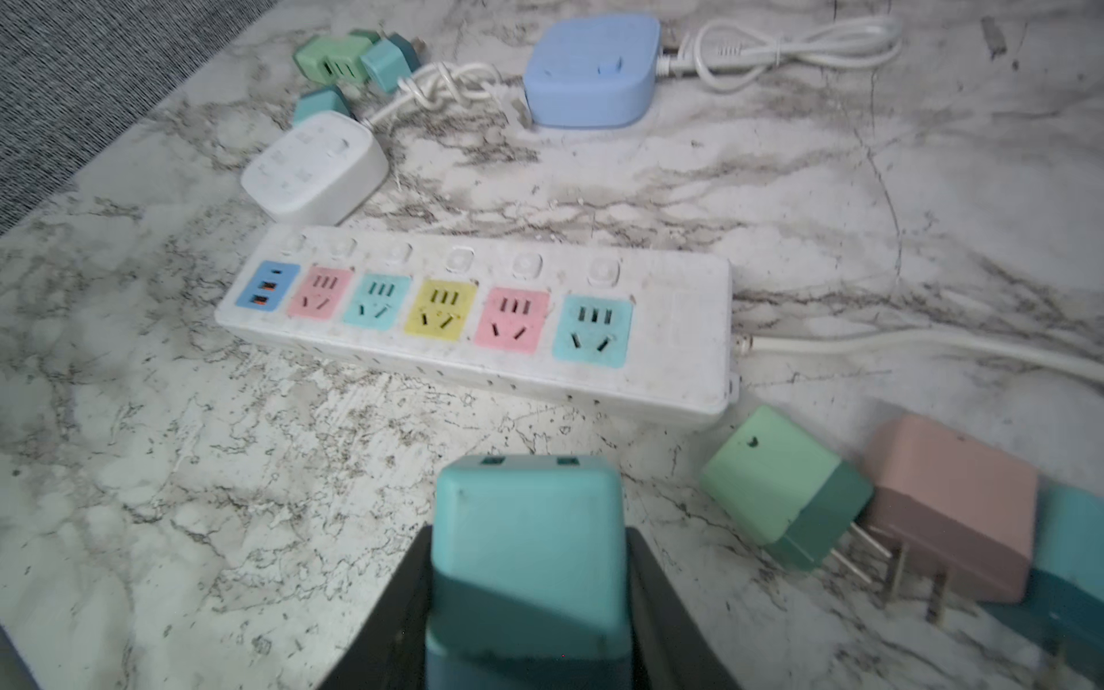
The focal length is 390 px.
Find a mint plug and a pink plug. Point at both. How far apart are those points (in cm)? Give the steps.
Mint plug: pixel (777, 497), depth ≈ 14.7 cm
Pink plug: pixel (949, 508), depth ≈ 13.7 cm
Difference in the image plane ≈ 5.5 cm
Depth difference = 14.7 - 13.7 = 1.0 cm
Straight-line distance = sqrt(difference in the image plane^2 + depth difference^2) = sqrt(5.5^2 + 1.0^2) = 5.6 cm
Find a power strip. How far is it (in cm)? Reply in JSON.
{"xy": [478, 317], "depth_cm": 20.9}
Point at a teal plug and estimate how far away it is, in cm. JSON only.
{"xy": [526, 508], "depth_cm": 7.9}
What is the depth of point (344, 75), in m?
0.43
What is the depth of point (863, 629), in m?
0.14
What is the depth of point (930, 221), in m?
0.22
